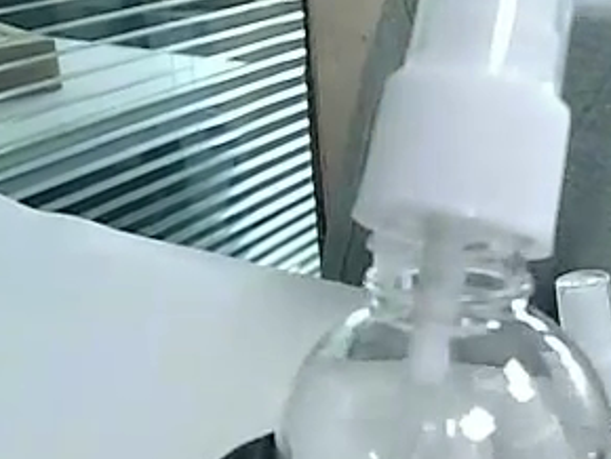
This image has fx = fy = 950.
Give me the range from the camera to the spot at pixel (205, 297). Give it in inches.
around 24.6 in

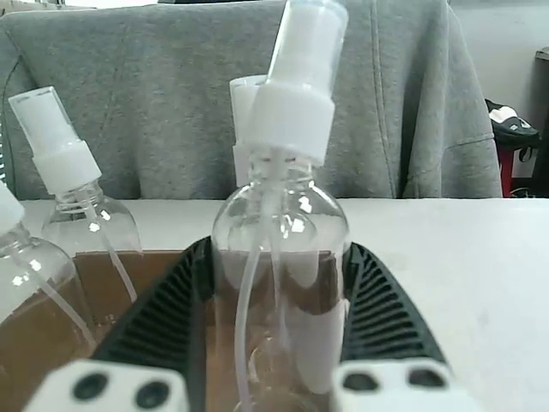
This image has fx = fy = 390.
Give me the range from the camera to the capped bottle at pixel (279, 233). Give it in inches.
around 4.6 in

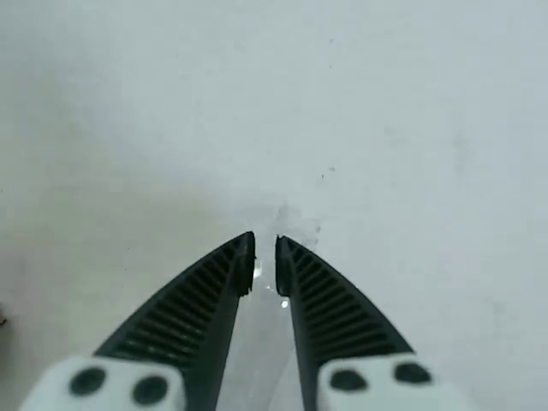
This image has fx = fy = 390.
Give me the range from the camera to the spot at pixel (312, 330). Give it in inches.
around 3.7 in

